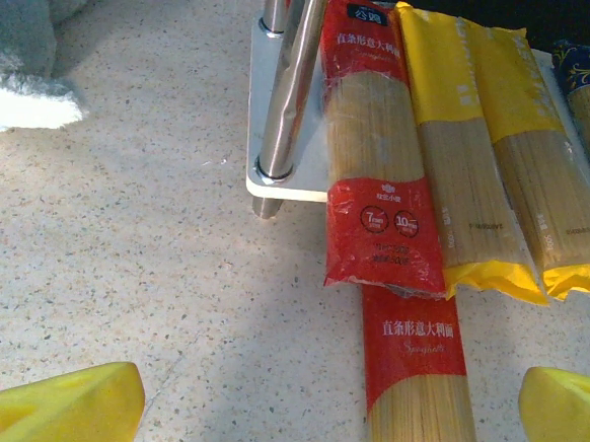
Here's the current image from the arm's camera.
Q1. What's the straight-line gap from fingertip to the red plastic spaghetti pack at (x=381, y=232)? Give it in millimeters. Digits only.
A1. 183

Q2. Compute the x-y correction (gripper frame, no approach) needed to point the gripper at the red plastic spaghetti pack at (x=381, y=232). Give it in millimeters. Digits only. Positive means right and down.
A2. 34, 43

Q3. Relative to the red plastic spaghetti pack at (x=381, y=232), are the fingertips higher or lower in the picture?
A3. lower

